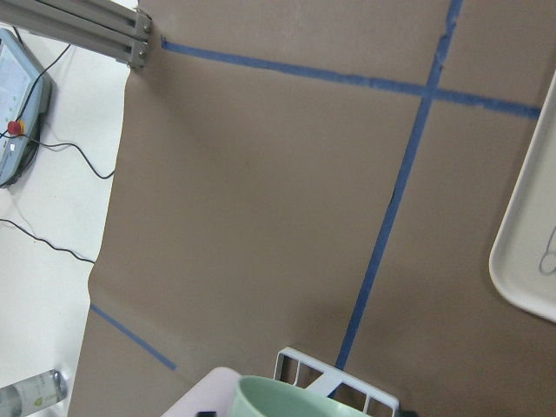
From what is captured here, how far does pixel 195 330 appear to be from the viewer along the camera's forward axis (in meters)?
0.520

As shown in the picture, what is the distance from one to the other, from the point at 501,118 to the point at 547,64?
0.050 metres

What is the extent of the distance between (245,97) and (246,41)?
0.063m

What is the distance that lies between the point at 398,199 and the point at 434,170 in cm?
4.1

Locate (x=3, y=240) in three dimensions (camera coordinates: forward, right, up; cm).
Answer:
(96.3, -65.7, -7.0)

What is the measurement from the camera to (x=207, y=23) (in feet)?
1.601

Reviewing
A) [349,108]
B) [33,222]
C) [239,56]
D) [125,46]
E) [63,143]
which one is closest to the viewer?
[349,108]

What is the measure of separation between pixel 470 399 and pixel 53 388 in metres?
0.831

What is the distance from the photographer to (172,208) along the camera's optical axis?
1.747 feet

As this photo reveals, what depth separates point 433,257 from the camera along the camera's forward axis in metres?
0.367

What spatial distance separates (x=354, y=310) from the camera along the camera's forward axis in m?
0.408

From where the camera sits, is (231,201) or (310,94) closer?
(310,94)

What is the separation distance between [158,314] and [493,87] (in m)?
0.476

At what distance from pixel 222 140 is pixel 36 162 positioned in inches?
23.89

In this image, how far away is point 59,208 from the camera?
2.756 ft

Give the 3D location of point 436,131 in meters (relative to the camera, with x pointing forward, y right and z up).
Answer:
(0.361, 0.141, 0.071)

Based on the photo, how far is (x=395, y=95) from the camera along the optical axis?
378mm

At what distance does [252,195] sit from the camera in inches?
18.36

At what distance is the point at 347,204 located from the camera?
16.04 inches

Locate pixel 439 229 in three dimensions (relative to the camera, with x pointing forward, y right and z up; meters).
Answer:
(0.363, 0.144, -0.017)

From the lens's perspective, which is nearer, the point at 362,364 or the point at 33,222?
the point at 362,364

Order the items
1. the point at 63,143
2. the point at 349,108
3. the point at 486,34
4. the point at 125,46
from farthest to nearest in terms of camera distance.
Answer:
the point at 63,143
the point at 125,46
the point at 349,108
the point at 486,34

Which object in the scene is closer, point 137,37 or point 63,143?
point 137,37
